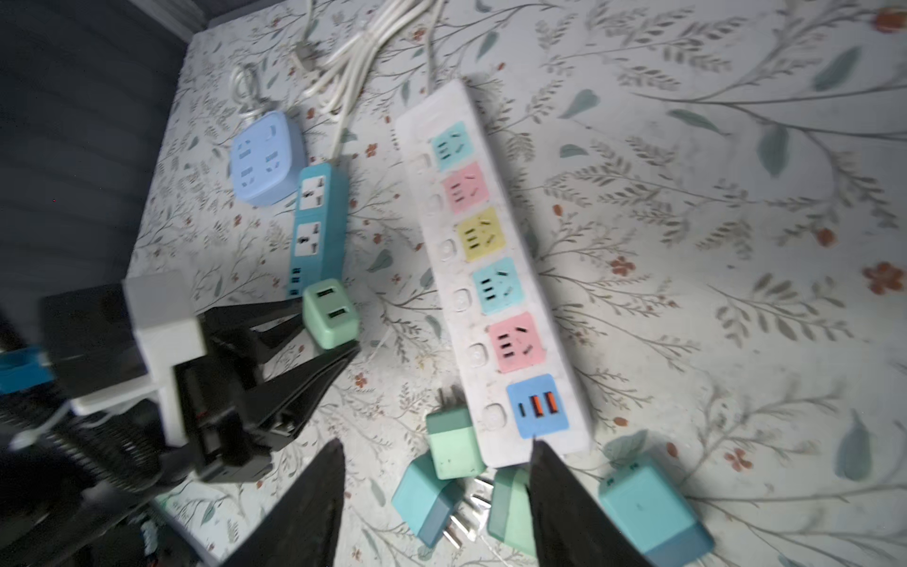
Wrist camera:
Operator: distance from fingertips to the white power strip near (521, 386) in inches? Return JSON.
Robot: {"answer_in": 5.8}
